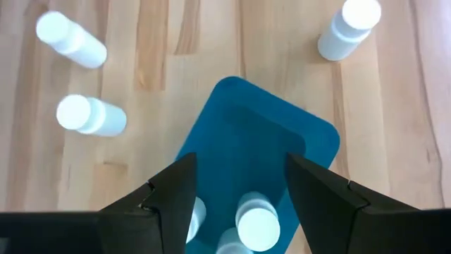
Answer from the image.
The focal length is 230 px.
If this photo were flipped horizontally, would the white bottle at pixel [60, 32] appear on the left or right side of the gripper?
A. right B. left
A
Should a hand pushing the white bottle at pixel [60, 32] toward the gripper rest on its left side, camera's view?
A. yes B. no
A
